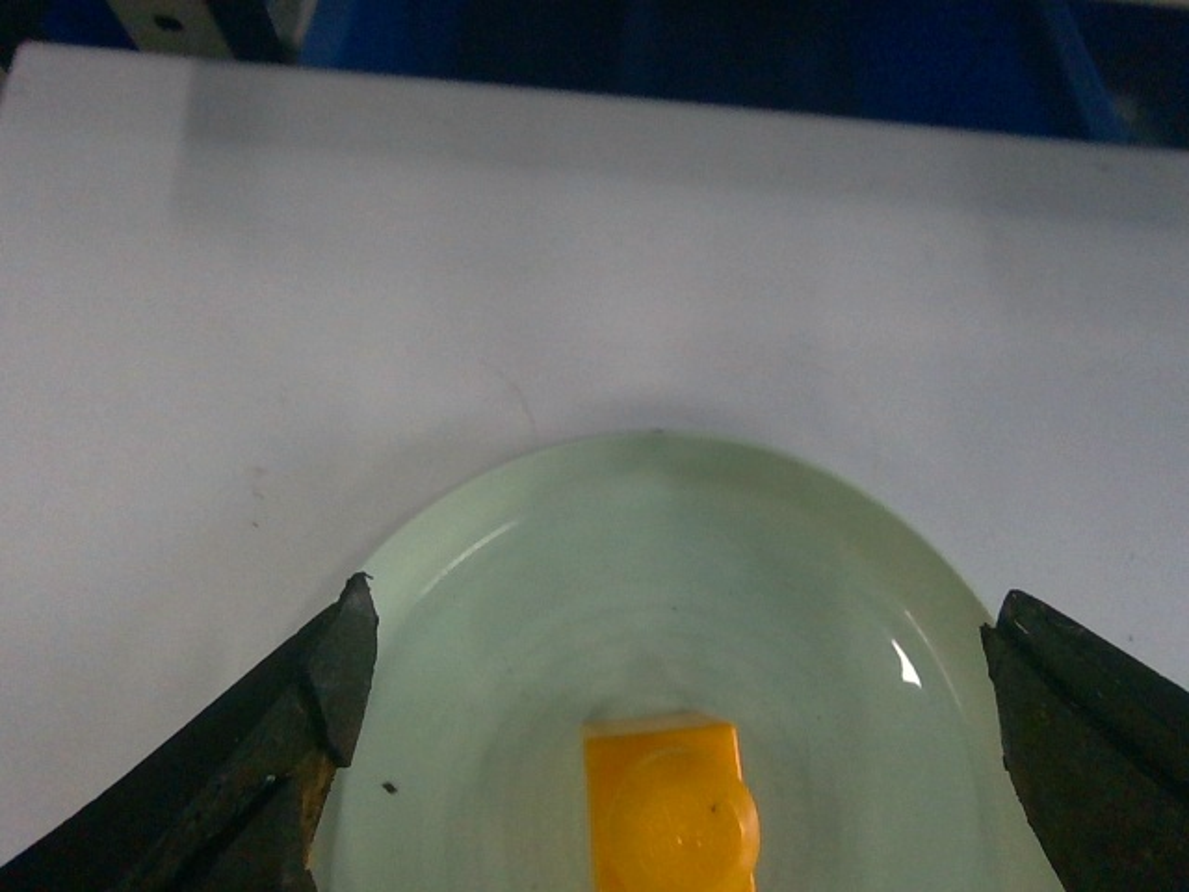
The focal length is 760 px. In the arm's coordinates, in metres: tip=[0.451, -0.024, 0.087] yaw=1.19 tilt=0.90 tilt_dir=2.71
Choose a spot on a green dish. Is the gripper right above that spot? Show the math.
Green dish: pixel (638, 575)
Going straight down, the gripper lands at: (628, 686)
Offset right in the image: about 0.004 m
Offset up in the image: about 0.026 m
Image right, in the arm's axes = (cos(yaw), sin(yaw)) = (cos(1.19), sin(1.19)) = (0.372, 0.928)
Image up, in the arm's axes = (-sin(yaw), cos(yaw)) = (-0.928, 0.372)
Move = offset right * image right + offset up * image up = 0.004 * (0.372, 0.928) + 0.026 * (-0.928, 0.372) = (-0.023, 0.013) m
Target = tip + move = (0.451, -0.024) + (-0.023, 0.013) = (0.428, -0.011) m
Length of the move = sqrt((-0.023)^2 + 0.013^2) = 0.026 m
Lined up (within 0.02 m)? 0.026 >= 0.02, so no
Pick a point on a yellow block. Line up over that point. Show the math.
Yellow block: pixel (675, 822)
Going straight down, the gripper lands at: (628, 686)
Offset right in the image: about 0.004 m
Offset up in the image: about -0.026 m
Image right, in the arm's axes = (cos(yaw), sin(yaw)) = (cos(1.19), sin(1.19)) = (0.372, 0.928)
Image up, in the arm's axes = (-sin(yaw), cos(yaw)) = (-0.928, 0.372)
Move = offset right * image right + offset up * image up = 0.004 * (0.372, 0.928) + (-0.026) * (-0.928, 0.372) = (0.026, -0.006) m
Target = tip + move = (0.451, -0.024) + (0.026, -0.006) = (0.477, -0.030) m
Length of the move = sqrt(0.026^2 + (-0.006)^2) = 0.027 m
Lined up already (within 0.02 m)? 0.027 >= 0.02, so no
